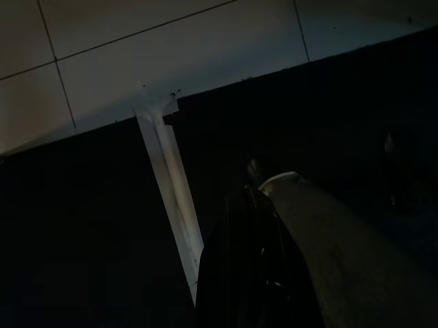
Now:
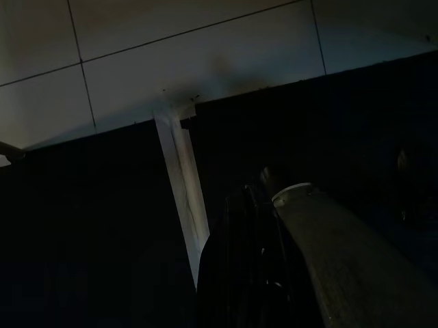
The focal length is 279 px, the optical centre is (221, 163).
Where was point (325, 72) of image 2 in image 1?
[308, 60]
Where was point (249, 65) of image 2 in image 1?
[230, 56]
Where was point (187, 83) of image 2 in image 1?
[167, 77]
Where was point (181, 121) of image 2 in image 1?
[164, 117]
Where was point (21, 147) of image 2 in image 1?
[0, 153]
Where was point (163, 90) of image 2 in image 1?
[143, 86]
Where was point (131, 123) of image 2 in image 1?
[112, 122]
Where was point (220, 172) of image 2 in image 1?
[206, 167]
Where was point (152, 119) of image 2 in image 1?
[134, 117]
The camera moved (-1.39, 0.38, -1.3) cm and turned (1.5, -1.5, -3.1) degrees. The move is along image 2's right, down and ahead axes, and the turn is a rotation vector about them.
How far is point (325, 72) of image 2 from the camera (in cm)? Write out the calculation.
In image 1: (308, 60)
Lens distortion: small
With the camera's turn undone = (308, 60) rotated by (-1.5, 1.5, 3.1) degrees = (321, 72)
Parallax in x = 321 - 325 = -4 px, too small to triangulate
Estimated depth ≈ 59.7 cm
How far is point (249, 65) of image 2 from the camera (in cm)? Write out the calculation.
In image 1: (230, 56)
Lens distortion: small
With the camera's turn undone = (230, 56) rotated by (-1.5, 1.5, 3.1) degrees = (243, 65)
Parallax in x = 243 - 249 = -6 px, too small to triangulate
Estimated depth ≈ 60.6 cm
